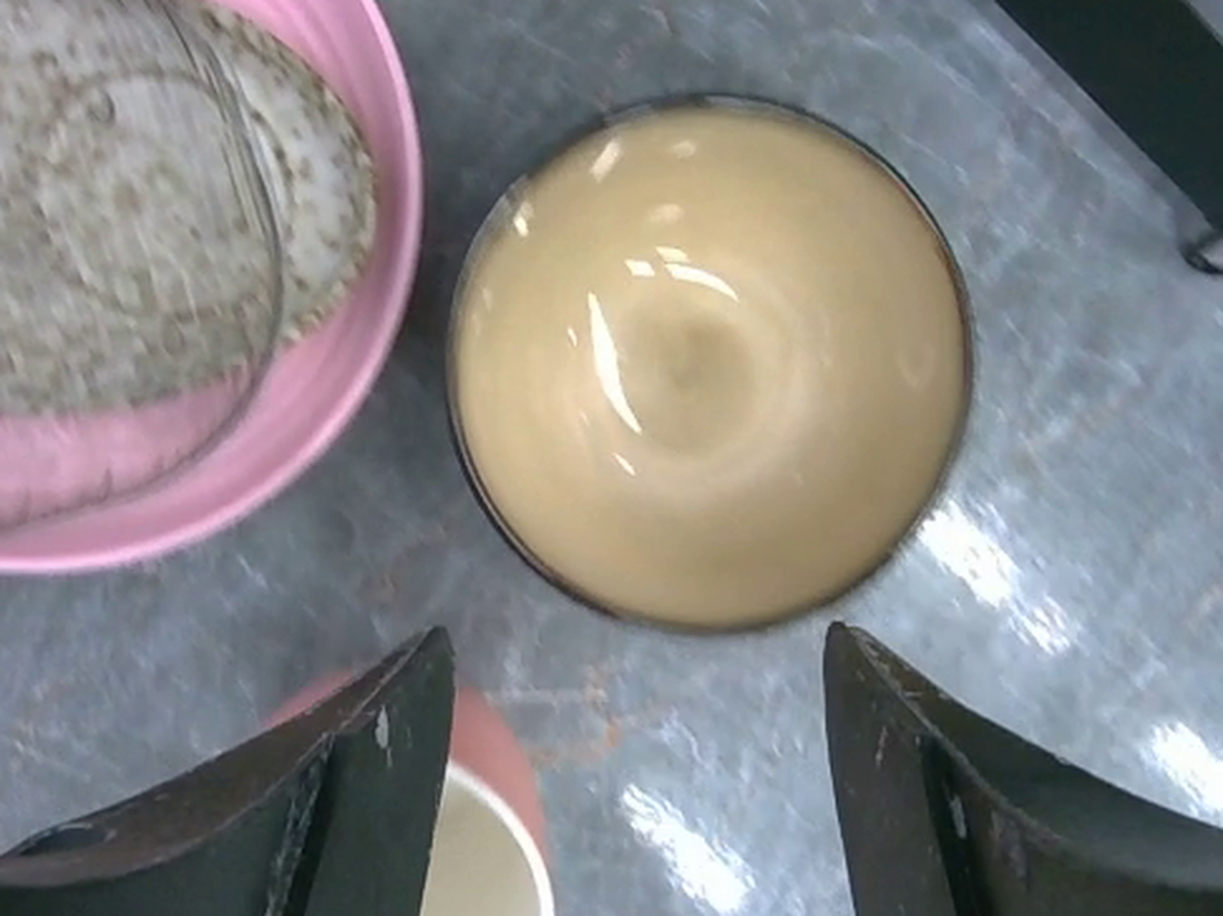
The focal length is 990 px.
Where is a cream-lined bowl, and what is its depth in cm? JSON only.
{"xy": [710, 330], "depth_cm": 28.9}
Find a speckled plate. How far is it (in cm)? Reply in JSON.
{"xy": [49, 247], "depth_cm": 26.0}
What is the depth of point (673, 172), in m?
0.244
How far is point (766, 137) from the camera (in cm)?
23.6
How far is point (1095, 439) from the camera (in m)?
0.324
